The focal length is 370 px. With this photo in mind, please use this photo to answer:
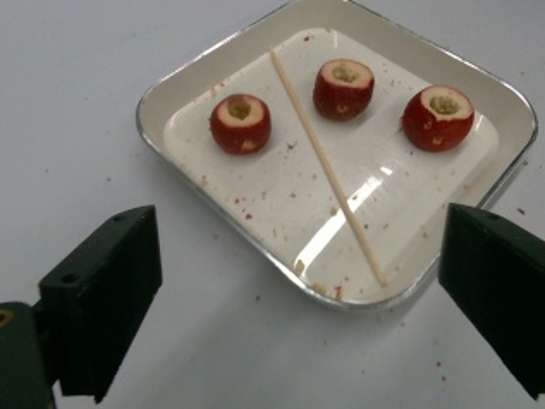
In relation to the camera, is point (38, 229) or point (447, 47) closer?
point (38, 229)

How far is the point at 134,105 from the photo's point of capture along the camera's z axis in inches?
7.93

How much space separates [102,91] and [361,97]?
0.142 meters

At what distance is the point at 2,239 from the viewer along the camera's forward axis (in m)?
0.160

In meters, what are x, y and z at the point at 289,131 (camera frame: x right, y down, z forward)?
(0.009, -0.037, 0.190)

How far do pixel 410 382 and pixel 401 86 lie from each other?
0.150m

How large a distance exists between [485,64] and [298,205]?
0.504ft

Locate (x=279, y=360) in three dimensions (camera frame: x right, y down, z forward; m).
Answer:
(0.002, 0.058, 0.138)

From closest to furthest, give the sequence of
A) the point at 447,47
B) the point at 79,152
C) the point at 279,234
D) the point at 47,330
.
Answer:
the point at 47,330 < the point at 279,234 < the point at 79,152 < the point at 447,47

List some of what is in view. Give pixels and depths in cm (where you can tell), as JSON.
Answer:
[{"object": "tray", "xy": [501, 162]}, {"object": "skewer", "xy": [327, 170], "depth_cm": 17.7}]

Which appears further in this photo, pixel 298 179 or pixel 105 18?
pixel 105 18

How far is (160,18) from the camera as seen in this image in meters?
0.241

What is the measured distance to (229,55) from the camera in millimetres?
205

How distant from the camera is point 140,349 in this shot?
0.455 ft

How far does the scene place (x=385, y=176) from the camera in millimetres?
177

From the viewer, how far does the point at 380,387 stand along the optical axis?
0.440 ft

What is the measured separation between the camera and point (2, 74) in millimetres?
213

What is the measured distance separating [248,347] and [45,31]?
23.3 centimetres
